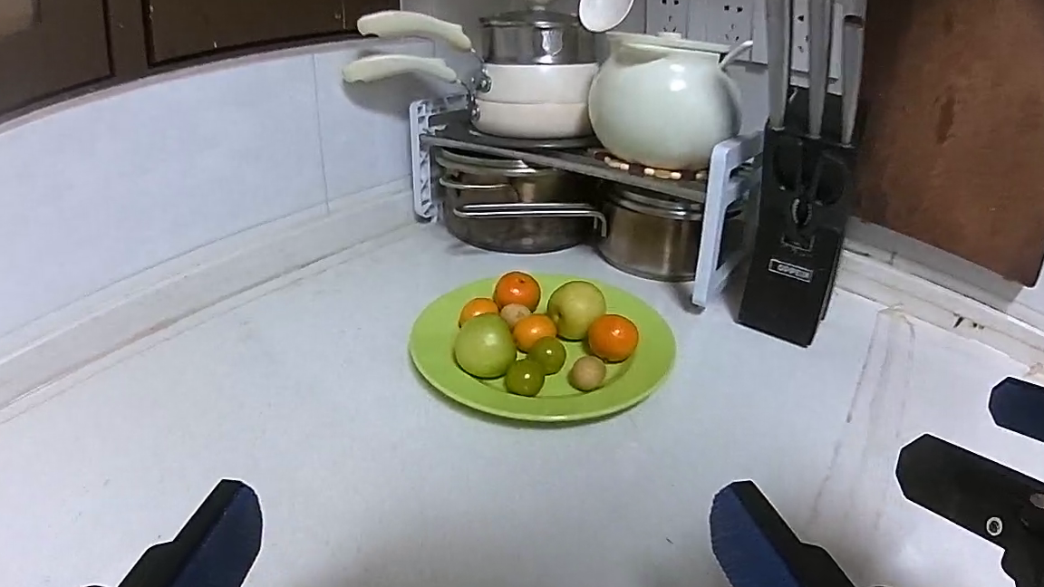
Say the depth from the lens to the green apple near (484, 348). Around 16.3 inches
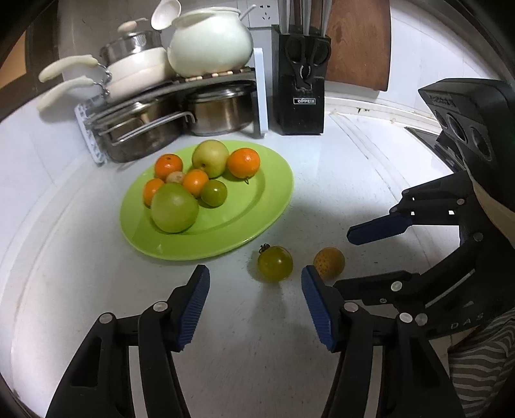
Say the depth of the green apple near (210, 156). Around 9.1 inches
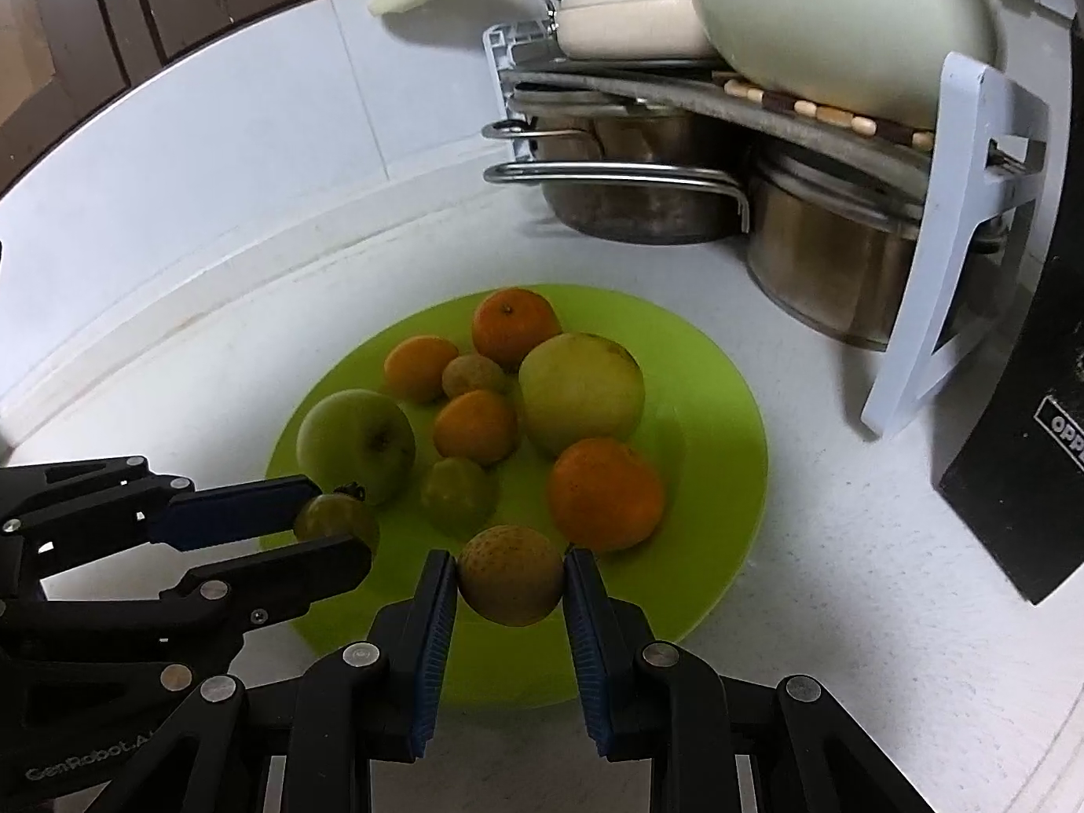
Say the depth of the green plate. Around 7.3 inches
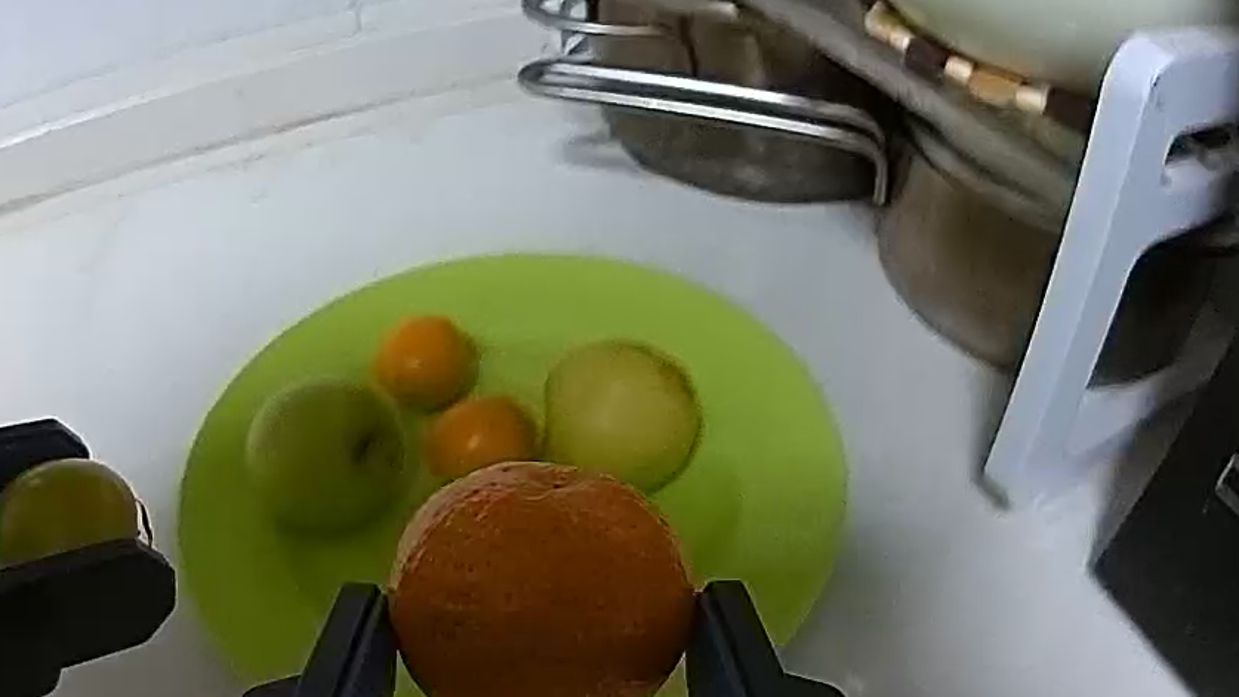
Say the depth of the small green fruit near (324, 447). Around 10.6 inches
